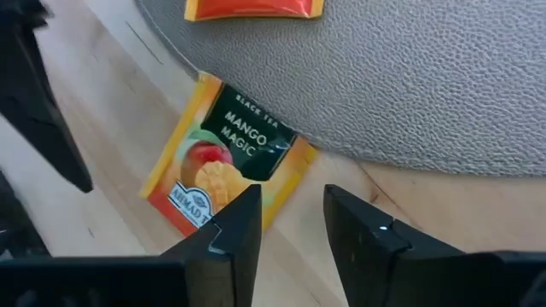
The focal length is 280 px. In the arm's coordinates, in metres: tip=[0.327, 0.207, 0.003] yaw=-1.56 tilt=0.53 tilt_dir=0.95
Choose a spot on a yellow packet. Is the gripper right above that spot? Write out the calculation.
Yellow packet: at (232, 149)
Where the gripper would land: (303, 195)
Offset right in the picture: about -0.033 m
Offset up in the picture: about 0.019 m
Picture right, in the arm's axes = (cos(yaw), sin(yaw)) = (cos(-1.56), sin(-1.56)) = (0.011, -1.000)
Picture up, in the arm's axes = (-sin(yaw), cos(yaw)) = (1.000, 0.011)
Move = offset right * picture right + offset up * picture up = -0.033 * (0.011, -1.000) + 0.019 * (1.000, 0.011) = (0.019, 0.033) m
Goal = tip + move = (0.327, 0.207) + (0.019, 0.033) = (0.346, 0.240) m
Distance to move = sqrt(0.019^2 + 0.033^2) = 0.038 m
Lined up (within 0.02 m)? 0.038 >= 0.02, so no
